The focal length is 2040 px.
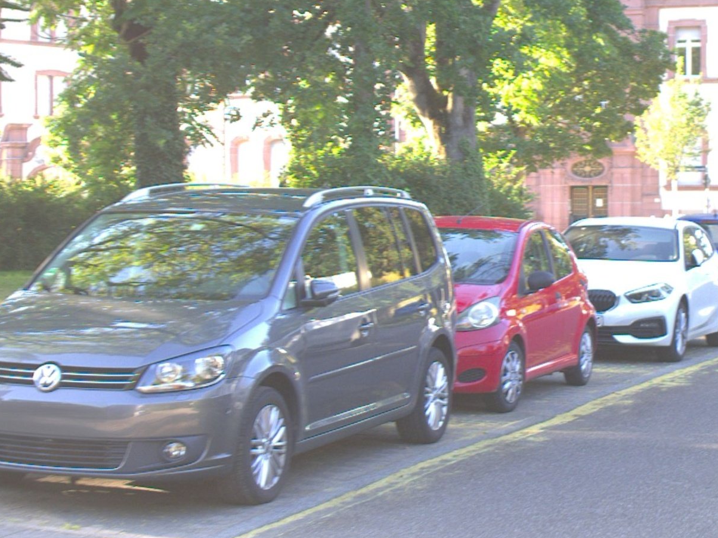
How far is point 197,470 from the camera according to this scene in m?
10.2

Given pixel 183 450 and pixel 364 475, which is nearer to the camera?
pixel 183 450

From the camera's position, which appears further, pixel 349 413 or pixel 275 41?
pixel 275 41

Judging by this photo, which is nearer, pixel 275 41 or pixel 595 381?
pixel 595 381

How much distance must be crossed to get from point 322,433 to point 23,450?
1811 millimetres

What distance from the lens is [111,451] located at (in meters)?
10.2

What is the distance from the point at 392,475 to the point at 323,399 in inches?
34.2

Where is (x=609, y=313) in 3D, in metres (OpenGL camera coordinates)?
(2.19, -0.39, -17.81)

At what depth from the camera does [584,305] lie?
17.0 meters

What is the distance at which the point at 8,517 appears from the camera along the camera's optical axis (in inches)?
411

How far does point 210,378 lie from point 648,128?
5791 centimetres

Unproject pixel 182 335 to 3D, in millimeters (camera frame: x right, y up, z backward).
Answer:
(-907, -341, -10513)

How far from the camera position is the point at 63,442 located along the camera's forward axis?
401 inches

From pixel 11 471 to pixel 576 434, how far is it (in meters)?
5.16

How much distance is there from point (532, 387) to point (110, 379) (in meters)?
5.94

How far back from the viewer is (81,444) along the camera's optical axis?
10.1 meters

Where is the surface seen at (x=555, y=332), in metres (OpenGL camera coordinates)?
(1.56, -0.50, -16.18)

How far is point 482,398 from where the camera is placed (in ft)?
50.0

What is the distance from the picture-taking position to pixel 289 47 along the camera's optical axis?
28444 mm

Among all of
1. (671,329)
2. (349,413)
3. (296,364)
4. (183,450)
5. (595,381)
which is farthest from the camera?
(671,329)

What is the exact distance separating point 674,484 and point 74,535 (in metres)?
3.58

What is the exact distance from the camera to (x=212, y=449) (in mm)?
10197

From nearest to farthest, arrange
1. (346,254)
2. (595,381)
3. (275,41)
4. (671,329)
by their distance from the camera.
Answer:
(346,254), (595,381), (671,329), (275,41)
